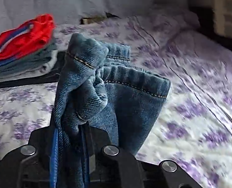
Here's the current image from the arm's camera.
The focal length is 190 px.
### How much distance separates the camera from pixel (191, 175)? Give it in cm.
23.1cm.

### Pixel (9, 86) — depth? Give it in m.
0.519m.

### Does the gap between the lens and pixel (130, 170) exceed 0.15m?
No.

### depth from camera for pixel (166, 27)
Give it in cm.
74.0cm.

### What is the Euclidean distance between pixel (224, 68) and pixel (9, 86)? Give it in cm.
66.9cm.

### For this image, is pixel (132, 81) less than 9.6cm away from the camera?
No.

